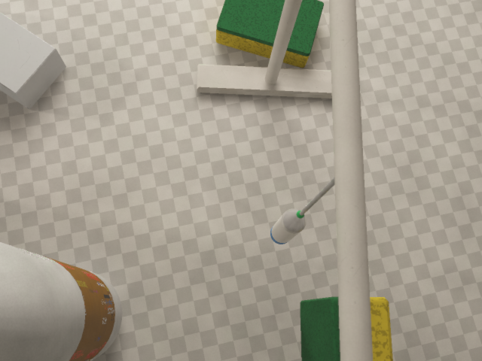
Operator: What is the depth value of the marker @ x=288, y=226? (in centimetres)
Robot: 36.7
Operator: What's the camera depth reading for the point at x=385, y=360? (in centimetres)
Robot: 23.9
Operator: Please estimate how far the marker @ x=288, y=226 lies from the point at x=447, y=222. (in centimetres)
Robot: 24.7
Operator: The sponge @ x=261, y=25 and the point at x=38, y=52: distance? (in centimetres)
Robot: 23.2
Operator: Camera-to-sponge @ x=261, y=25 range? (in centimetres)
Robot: 53.5
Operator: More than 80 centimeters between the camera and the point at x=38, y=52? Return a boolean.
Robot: false
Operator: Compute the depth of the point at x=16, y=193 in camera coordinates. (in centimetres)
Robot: 50.5
